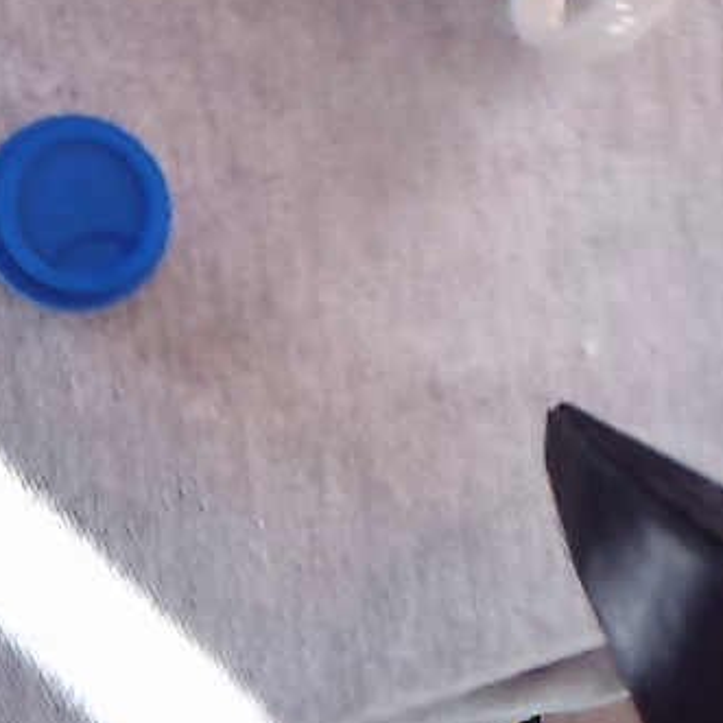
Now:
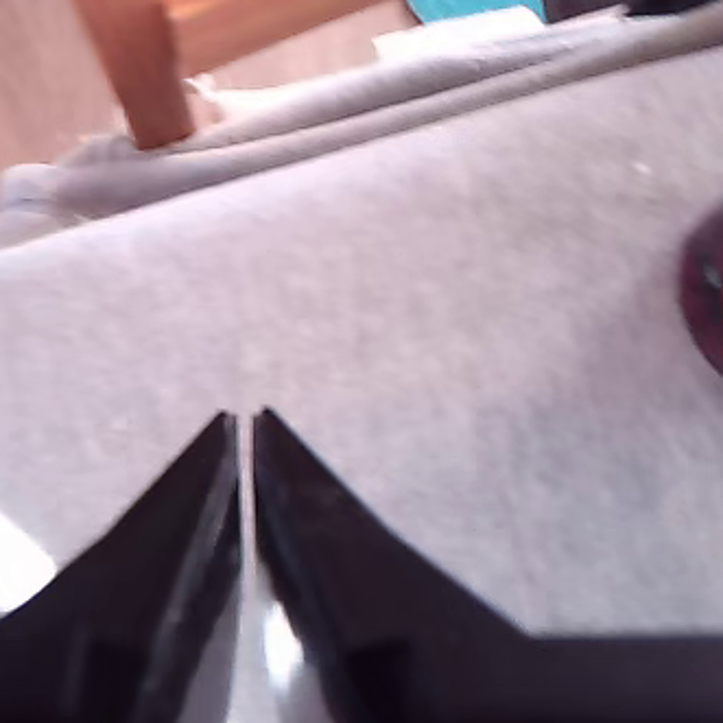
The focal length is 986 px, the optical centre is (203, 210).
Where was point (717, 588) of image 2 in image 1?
[409, 155]
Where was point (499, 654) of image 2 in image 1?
on the gripper
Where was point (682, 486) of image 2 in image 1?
[386, 41]
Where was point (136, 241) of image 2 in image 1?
out of view
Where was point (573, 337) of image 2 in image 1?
out of view
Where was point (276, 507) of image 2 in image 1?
on the gripper
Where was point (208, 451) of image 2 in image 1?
on the gripper
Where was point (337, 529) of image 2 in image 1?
on the gripper
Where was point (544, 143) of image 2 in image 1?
out of view
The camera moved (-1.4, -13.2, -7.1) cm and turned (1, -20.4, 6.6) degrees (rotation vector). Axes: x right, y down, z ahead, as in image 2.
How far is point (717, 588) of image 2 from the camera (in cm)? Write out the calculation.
Match in image 1: (409, 155)
Lens distortion: small
With the camera's turn undone = (409, 155) rotated by (-1, 20.4, -6.6) degrees = (814, 116)
Disparity in y = 116 − 588 = -472 px
Pixels from centre = 116 − 210 = -94 px
Depth = (focal length × move down − pixels from centre × move ahead) / disparity = (986 × (-13.2) − (-94) × (-7.1)) / (-472) = (-13015.2 − 667.4) / (-472) = -13682.6 / (-472) = 29.0 cm
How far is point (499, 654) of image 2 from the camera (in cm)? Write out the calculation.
Match in image 1: it moves with the camera, so can't triangulate
Depth by eye ≈ 5.6 cm
